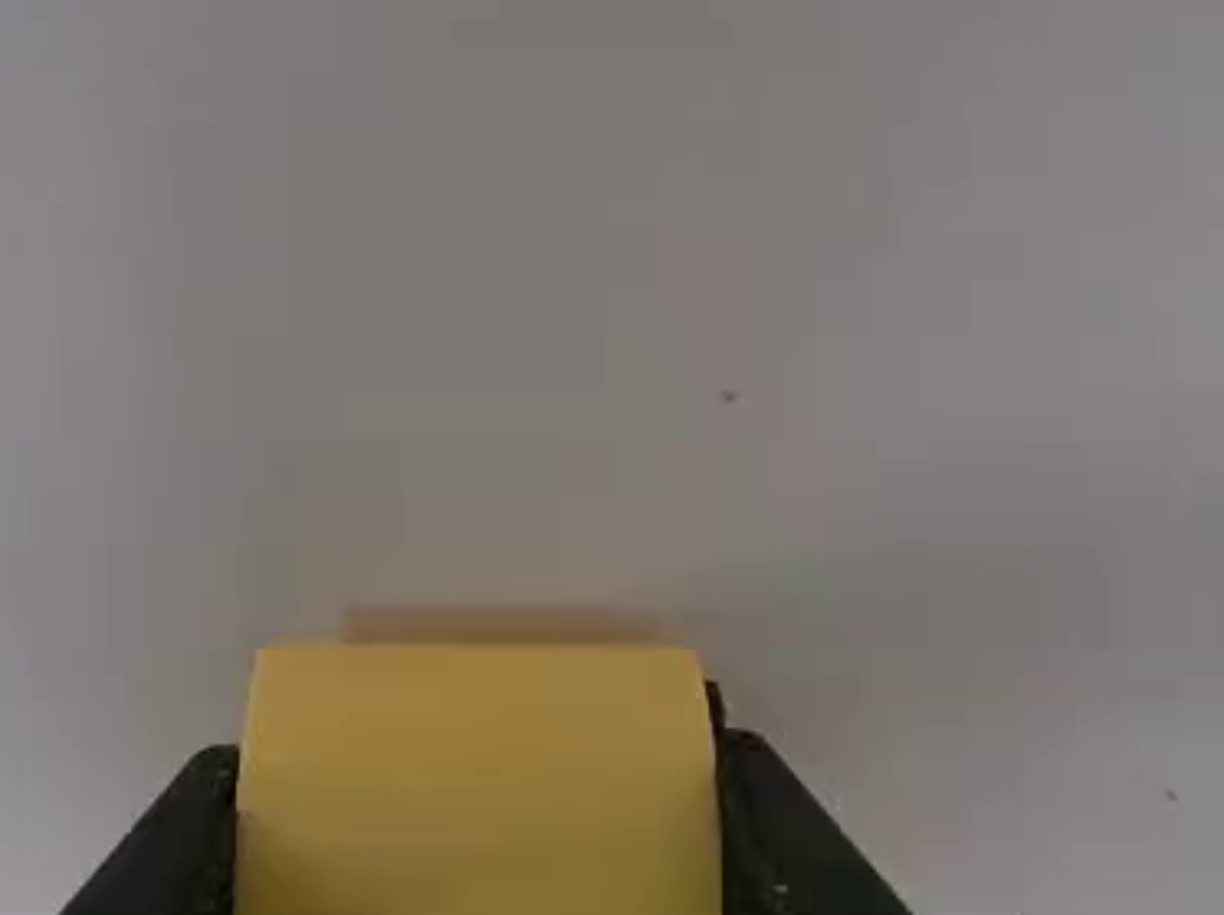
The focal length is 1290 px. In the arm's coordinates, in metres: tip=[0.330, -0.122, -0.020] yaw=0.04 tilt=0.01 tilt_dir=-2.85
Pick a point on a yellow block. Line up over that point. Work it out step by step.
Yellow block: pixel (480, 877)
Spot straight below the gripper: (480, 811)
Gap right in the image: about 0.000 m
Gap up in the image: about 0.009 m (measured in the arm's xy plane; from this camera angle, the point appears below the landing spot)
Image right, in the arm's axes = (cos(yaw), sin(yaw)) = (cos(0.04), sin(0.04)) = (0.999, 0.040)
Image up, in the arm's axes = (-sin(yaw), cos(yaw)) = (-0.040, 0.999)
Move = gap right * image right + gap up * image up = 0.000 * (0.999, 0.040) + 0.009 * (-0.040, 0.999) = (0.000, 0.009) m
New position = tip + move = (0.330, -0.122) + (0.000, 0.009) = (0.330, -0.113) m
Distance to move = sqrt(0.000^2 + 0.009^2) = 0.009 m
Lined up before moving (within 0.02 m)? 0.009 < 0.02, so yes
